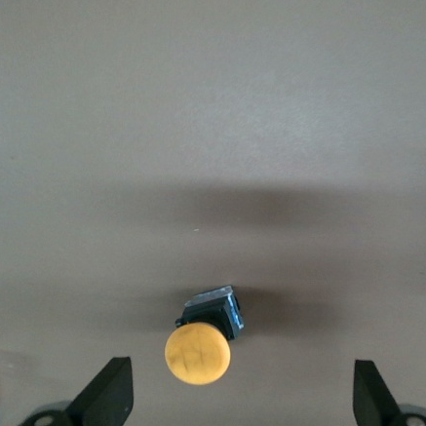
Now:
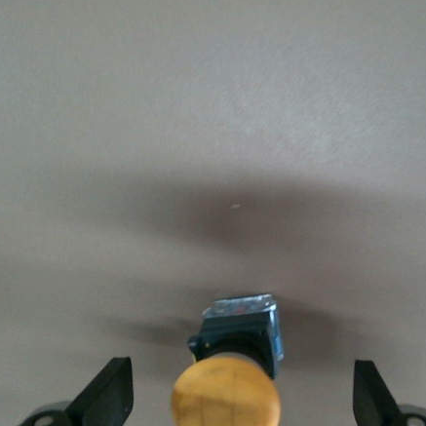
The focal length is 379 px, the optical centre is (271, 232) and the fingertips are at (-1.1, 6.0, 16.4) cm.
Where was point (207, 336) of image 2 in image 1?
[186, 317]
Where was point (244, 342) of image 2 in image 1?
[210, 317]
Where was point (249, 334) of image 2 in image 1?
[213, 312]
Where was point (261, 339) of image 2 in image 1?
[221, 314]
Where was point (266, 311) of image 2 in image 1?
[225, 296]
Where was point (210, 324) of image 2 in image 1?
[188, 309]
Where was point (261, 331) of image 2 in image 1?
[220, 309]
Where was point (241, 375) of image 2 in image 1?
[202, 331]
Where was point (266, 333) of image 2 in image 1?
[224, 310]
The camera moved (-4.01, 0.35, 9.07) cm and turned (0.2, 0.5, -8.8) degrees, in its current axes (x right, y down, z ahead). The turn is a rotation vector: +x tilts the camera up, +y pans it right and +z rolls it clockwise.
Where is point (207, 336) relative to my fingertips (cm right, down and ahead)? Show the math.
Same point in image 1: (186, 317)
Lens distortion: small
With the camera's turn undone = (186, 317) rotated by (-0.2, -0.5, 8.8) degrees = (170, 304)
Shift in x = 170 - 207 = -37 px
Pixels from centre = 170 - 271 = -101 px
Depth = (focal length · move right - pixels from centre · move ahead) / shift = (379 · (-4.01) - (-101) · 9.07) / (-37) = (-1519.79 - (-916.07)) / (-37) = -603.72 / (-37) = 16.3 cm
Right of the camera = (x - centre x) · depth / focal length = (207 - 271) · 16.3 / 379 = -2.8 cm
Down from the camera = (y - centre y) · depth / focal length = (336 - 232) · 16.3 / 379 = 4.5 cm
Offset = (right, down, depth) - fingertips = (-2.8, 4.5, 16.3) - (-1.1, 6.0, 16.4) = (-1.7, -1.5, -0.1) cm
Between the fingers? maybe
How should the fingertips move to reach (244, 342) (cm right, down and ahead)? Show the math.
Same point in image 1: (210, 317)
Lens distortion: small
With the camera's turn undone = (210, 317) rotated by (-0.2, -0.5, 8.8) degrees = (194, 308)
Shift in x = 194 - 244 = -50 px
Pixels from centre = 194 - 271 = -77 px
Depth = (focal length · move right - pixels from centre · move ahead) / shift = (379 · (-4.01) - (-77) · 9.07) / (-50) = (-1519.79 - (-698.39)) / (-50) = -821.4 / (-50) = 16.4 cm
Right of the camera = (x - centre x) · depth / focal length = (244 - 271) · 16.4 / 379 = -1.2 cm
Down from the camera = (y - centre y) · depth / focal length = (342 - 232) · 16.4 / 379 = 4.8 cm
Offset = (right, down, depth) - fingertips = (-1.2, 4.8, 16.4) - (-1.1, 6.0, 16.4) = (-0.1, -1.2, 0.0) cm
Between the fingers? maybe
